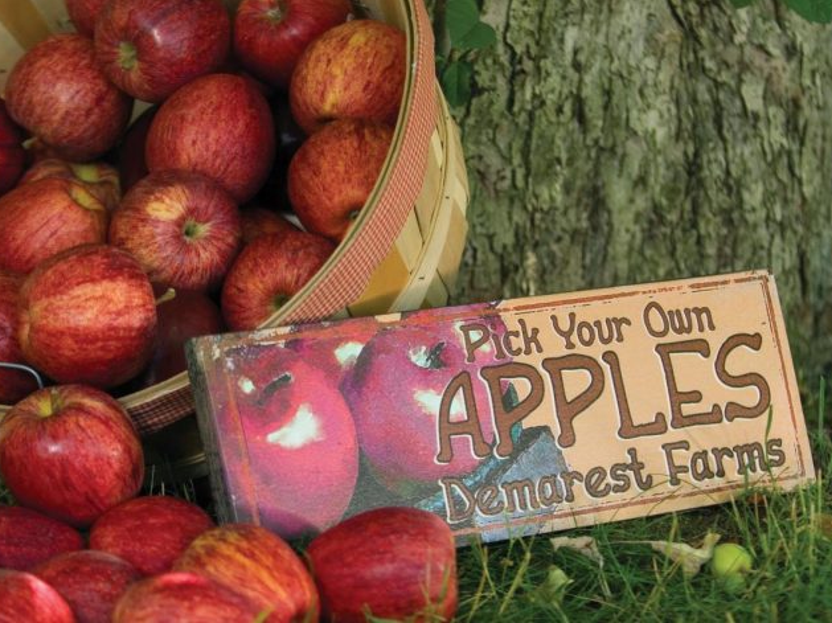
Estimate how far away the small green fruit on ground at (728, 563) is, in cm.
189.5
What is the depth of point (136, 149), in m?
2.549
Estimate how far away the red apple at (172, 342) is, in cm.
215.6
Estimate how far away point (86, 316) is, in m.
2.031
